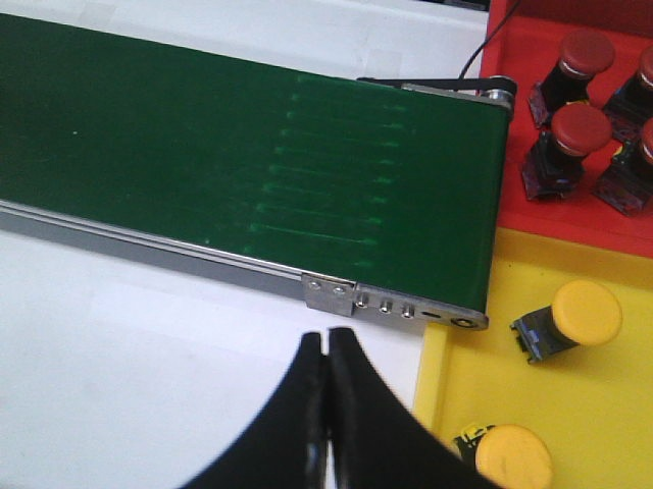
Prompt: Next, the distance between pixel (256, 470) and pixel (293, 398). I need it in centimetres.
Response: about 1.9cm

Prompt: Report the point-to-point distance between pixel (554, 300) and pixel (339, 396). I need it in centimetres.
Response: about 24.1cm

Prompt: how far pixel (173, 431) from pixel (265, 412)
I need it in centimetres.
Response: about 29.0cm

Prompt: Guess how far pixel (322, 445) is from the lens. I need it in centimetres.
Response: about 7.6cm

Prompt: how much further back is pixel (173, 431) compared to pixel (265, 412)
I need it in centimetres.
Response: about 25.6cm

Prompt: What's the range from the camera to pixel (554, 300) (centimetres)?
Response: about 28.9cm

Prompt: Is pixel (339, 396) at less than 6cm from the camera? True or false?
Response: false

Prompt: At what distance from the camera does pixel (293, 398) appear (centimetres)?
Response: about 8.3cm

